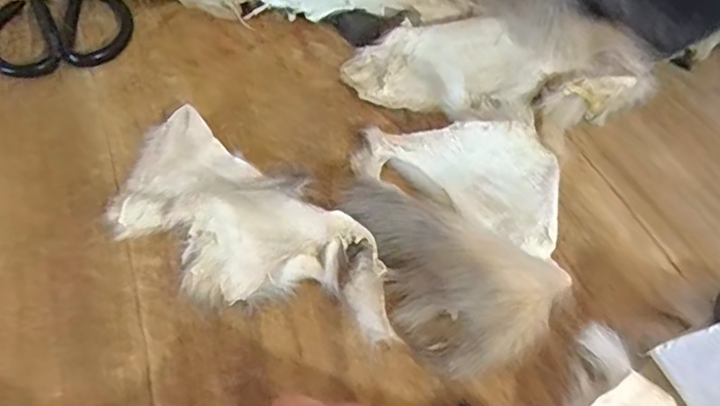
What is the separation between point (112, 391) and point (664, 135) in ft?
1.257

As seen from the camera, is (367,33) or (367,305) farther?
(367,33)

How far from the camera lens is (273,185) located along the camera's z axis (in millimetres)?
342

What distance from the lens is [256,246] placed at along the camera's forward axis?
0.324 meters

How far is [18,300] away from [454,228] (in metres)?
0.250

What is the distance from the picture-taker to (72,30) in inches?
17.88

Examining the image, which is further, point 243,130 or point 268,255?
point 243,130

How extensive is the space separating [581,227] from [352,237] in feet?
0.472

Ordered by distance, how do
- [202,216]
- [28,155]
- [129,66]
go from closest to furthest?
[202,216] < [28,155] < [129,66]

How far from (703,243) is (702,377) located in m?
0.118

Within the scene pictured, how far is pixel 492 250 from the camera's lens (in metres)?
0.301

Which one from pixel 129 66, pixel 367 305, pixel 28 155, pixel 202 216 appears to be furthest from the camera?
pixel 129 66

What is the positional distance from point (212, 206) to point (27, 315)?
11.6cm

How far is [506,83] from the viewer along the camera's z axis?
405 millimetres

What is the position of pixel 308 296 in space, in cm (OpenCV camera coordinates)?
(-2.9, 5.3, 31.7)

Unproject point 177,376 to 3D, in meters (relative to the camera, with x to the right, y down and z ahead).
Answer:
(-0.095, 0.091, 0.291)

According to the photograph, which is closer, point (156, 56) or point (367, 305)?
point (367, 305)

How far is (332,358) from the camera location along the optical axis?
29.5 centimetres

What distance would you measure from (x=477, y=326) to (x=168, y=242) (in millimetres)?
188

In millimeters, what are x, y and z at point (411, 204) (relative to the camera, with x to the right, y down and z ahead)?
(30, 1, 322)

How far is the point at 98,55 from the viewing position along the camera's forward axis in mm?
433

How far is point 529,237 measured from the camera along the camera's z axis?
0.330 metres

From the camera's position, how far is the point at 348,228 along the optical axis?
32.3 cm
